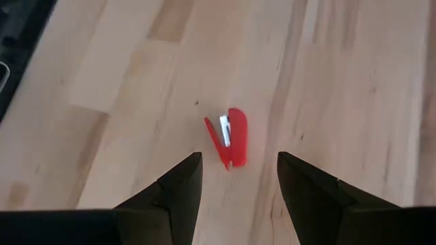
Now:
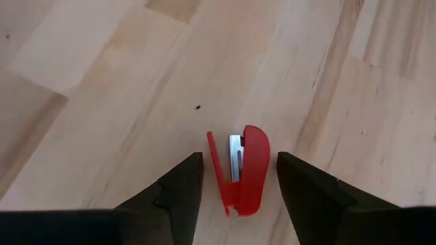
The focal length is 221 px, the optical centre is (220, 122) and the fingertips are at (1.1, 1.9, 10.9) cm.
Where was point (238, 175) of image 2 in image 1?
[229, 141]
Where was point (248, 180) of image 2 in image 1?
[236, 144]
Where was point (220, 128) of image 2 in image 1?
[213, 113]
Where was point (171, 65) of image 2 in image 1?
[172, 77]
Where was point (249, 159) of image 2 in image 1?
[234, 130]
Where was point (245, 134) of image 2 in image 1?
[229, 114]
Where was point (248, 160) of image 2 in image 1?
[234, 131]
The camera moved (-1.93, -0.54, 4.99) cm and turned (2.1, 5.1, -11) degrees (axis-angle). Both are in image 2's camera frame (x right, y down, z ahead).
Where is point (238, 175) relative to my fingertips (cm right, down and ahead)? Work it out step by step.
In image 1: (229, 141)
Lens distortion: small
Without the rotation = (229, 141) rotated by (-2.1, -5.1, 11) degrees = (205, 149)
Parallax in x = 205 − 238 = -33 px
Pixels from centre = 205 − 220 = -15 px
Depth = (focal length × move right − pixels from centre × move ahead) / parallax = (221 × (-1.93) − (-15) × 4.99) / (-33) = (-426.53 − (-74.85)) / (-33) = -351.68 / (-33) = 10.7 cm
Right of the camera = (x − centre x) × depth / focal length = (238 − 220) × 10.7 / 221 = 0.9 cm
Down from the camera = (y − centre y) × depth / focal length = (175 − 122) × 10.7 / 221 = 2.6 cm
Offset = (right, down, depth) − fingertips = (0.9, 2.6, 10.7) − (1.1, 1.9, 10.9) = (-0.2, 0.7, -0.2) cm
Between the fingers? yes
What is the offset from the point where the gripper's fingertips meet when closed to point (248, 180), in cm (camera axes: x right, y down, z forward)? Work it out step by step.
In image 1: (236, 144)
Lens distortion: small
Without the rotation = (236, 144) rotated by (-2.1, -5.1, 11) degrees = (211, 153)
Parallax in x = 211 − 248 = -37 px
Pixels from centre = 211 − 220 = -9 px
Depth = (focal length × move right − pixels from centre × move ahead) / parallax = (221 × (-1.93) − (-9) × 4.99) / (-37) = (-426.53 − (-44.91)) / (-37) = -381.62 / (-37) = 10.3 cm
Right of the camera = (x − centre x) × depth / focal length = (248 − 220) × 10.3 / 221 = 1.3 cm
Down from the camera = (y − centre y) × depth / focal length = (180 − 122) × 10.3 / 221 = 2.7 cm
Offset = (right, down, depth) − fingertips = (1.3, 2.7, 10.3) − (1.1, 1.9, 10.9) = (0.2, 0.8, -0.6) cm
Between the fingers? yes
